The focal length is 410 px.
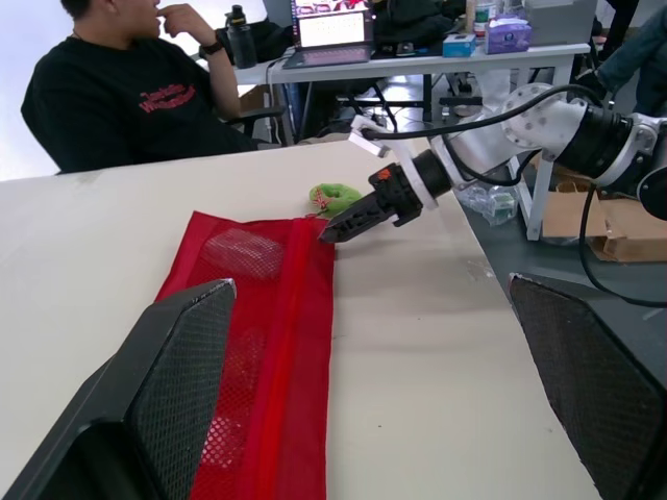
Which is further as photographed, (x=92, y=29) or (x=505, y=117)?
(x=92, y=29)

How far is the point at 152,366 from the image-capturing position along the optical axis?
0.06 m

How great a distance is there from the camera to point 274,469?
0.823 feet

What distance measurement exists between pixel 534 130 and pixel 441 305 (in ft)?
0.56

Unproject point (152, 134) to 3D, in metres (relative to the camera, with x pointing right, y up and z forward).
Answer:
(-0.412, 0.261, 0.920)

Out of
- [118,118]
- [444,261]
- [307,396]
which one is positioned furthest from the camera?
[118,118]

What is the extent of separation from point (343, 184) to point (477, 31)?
1022 mm

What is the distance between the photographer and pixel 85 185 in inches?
27.34

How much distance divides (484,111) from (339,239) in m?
0.18

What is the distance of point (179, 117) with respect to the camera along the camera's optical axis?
3.155 ft

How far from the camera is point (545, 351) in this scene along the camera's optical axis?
0.09 meters

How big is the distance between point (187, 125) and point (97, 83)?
0.646 ft

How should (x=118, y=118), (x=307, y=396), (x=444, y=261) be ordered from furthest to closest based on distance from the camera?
(x=118, y=118), (x=444, y=261), (x=307, y=396)

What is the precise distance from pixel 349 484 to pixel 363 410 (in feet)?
0.17

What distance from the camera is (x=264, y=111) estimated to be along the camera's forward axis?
121.0 centimetres

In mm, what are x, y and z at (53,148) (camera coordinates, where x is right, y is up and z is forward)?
(-567, 206, 817)

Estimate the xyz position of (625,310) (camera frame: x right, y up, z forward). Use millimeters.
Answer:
(49, -10, 69)

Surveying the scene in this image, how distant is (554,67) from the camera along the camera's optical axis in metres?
1.15

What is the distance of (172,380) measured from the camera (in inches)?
2.61

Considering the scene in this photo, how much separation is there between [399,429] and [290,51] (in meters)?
1.50

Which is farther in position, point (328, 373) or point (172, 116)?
point (172, 116)

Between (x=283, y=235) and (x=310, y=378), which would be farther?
(x=283, y=235)

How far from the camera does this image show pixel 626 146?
0.34m
